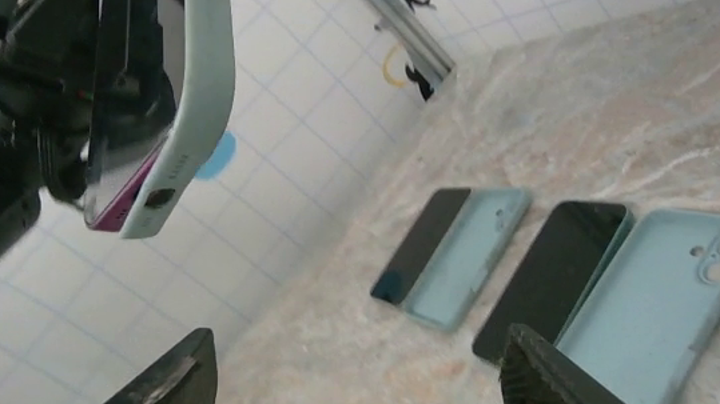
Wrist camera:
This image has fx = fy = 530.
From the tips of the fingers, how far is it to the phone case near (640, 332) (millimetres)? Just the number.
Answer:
283
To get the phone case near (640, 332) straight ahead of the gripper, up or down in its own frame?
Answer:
down
